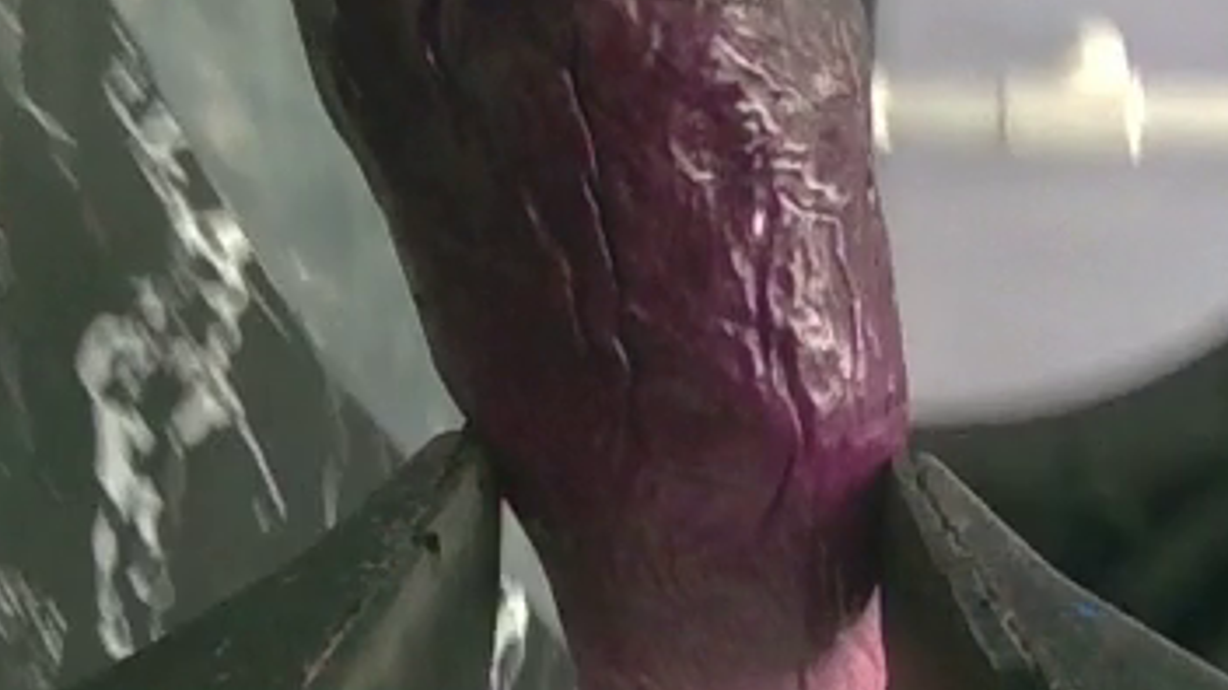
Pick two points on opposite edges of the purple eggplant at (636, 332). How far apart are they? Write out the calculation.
Real size ≈ 3.9 cm
Edges: (461, 402), (884, 235)
Size in the image = √((884 - 461)² + (402 - 235)²) = 455 px
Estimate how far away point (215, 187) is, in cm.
45.0
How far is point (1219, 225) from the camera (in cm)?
84.2
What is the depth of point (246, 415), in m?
0.47
